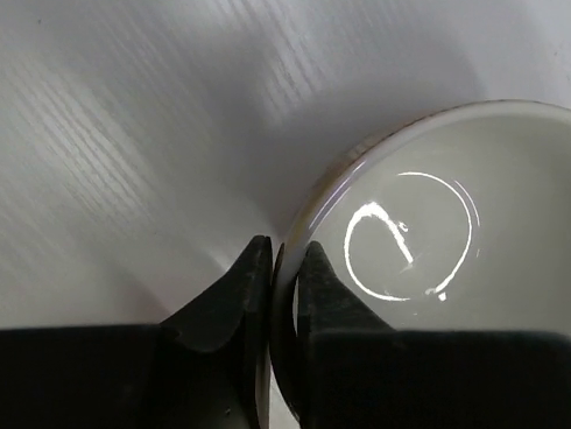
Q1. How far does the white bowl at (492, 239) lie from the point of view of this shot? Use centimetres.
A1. 16.2 centimetres

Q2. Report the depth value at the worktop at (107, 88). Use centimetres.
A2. 14.8 centimetres

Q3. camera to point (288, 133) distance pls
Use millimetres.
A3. 158 millimetres

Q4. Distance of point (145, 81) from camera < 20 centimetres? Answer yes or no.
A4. Yes

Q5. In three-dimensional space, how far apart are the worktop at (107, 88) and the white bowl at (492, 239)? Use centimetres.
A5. 14.2 centimetres

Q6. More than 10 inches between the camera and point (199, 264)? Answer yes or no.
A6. No

